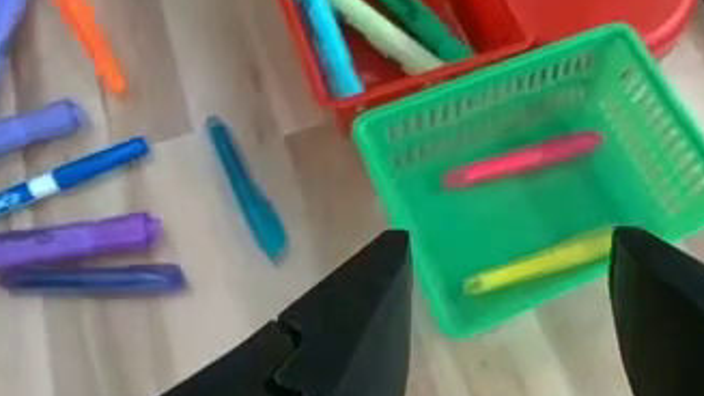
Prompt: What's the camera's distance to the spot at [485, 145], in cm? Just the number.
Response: 38

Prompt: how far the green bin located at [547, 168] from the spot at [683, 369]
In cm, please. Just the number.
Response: 30

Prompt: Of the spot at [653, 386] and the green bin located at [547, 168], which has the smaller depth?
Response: spot at [653, 386]

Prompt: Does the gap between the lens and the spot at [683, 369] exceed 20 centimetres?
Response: Nope

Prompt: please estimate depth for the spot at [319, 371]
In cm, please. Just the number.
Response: 7

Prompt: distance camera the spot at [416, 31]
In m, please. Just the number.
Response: 0.39

